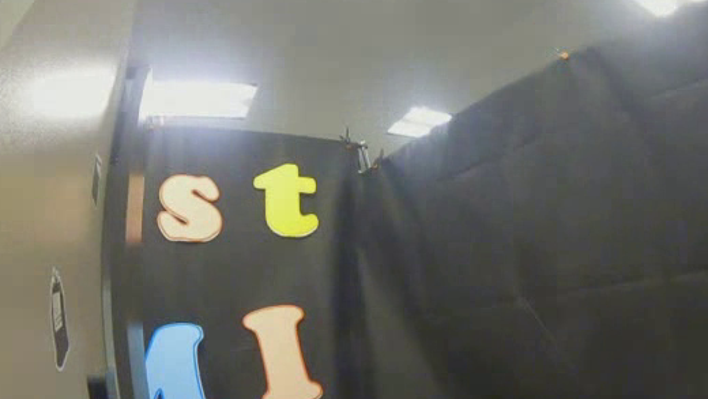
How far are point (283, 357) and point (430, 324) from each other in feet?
1.330

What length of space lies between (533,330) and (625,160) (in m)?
0.440

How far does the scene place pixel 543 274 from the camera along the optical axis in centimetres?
83.7

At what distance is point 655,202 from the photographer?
2.181 feet

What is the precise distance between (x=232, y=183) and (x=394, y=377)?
2.659 ft

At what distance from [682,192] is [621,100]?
259mm

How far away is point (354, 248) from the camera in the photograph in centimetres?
139.3

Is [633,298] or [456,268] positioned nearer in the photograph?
[633,298]

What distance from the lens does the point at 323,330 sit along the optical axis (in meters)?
1.199

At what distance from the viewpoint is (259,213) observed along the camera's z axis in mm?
1329

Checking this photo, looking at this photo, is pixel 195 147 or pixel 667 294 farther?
pixel 195 147

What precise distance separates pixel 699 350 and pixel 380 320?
2.769 ft

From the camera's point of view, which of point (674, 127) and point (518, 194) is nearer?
point (674, 127)

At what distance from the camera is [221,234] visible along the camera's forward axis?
1.233 meters

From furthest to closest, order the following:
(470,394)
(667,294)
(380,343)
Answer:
(380,343) → (470,394) → (667,294)

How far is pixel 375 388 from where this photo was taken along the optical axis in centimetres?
110.9

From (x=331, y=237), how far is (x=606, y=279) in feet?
2.830

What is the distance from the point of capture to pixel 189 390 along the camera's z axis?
0.957 m

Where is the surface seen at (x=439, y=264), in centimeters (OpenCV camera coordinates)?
(21.5, 18.6, 110.7)

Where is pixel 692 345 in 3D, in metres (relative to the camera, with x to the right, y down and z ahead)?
(0.552, 0.232, 0.537)

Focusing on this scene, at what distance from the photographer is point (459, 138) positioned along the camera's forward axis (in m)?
1.171

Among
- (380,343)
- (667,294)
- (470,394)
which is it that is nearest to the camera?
(667,294)

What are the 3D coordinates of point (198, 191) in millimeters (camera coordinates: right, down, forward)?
(-457, -47, 1274)
